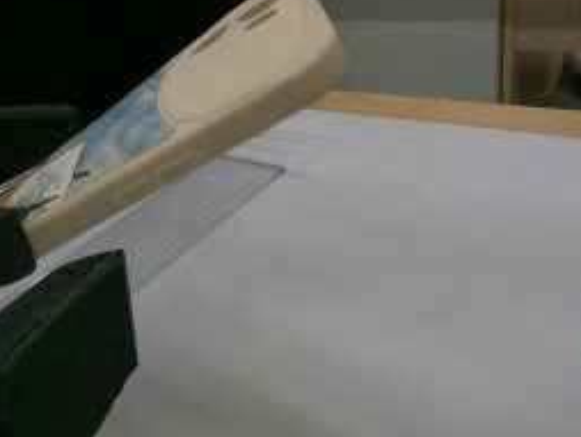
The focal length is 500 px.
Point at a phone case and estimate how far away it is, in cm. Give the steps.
Position in the image: (264, 62)
Edges: (26, 220), (328, 18)
Span in the image = √((328 - 26)² + (220 - 18)²) = 363 px
Physical span ≈ 10.9 cm
Depth = focal length × physical span / span in the image = 500 × 10.9 / 363 = 15.0 cm
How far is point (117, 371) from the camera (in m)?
0.083
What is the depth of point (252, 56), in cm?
15.0
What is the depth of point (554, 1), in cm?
126.2
